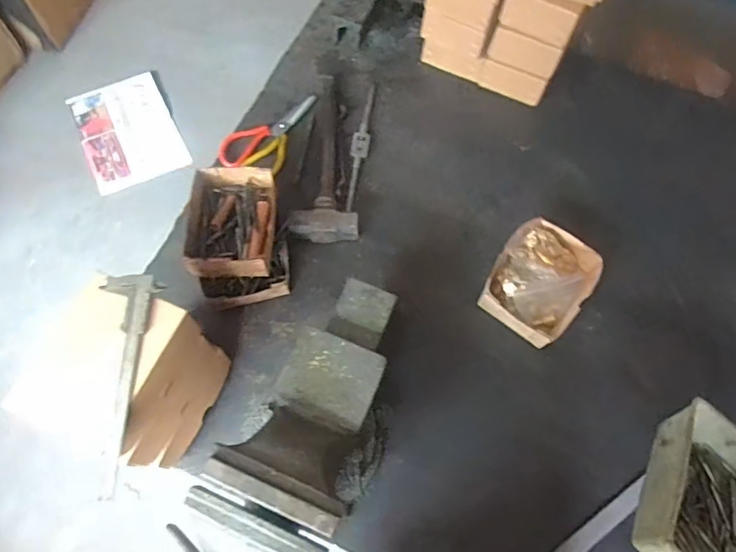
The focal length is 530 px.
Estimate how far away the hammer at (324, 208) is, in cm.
88.4
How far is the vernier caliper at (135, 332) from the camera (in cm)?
54.0
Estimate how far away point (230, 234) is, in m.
0.751
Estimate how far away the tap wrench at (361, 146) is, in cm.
91.9
